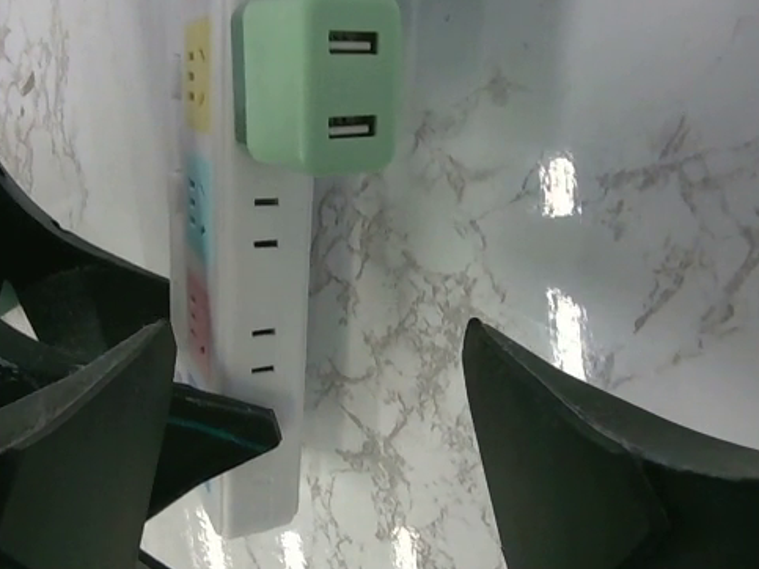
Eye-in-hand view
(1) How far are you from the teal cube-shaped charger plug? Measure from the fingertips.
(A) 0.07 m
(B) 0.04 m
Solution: (A)
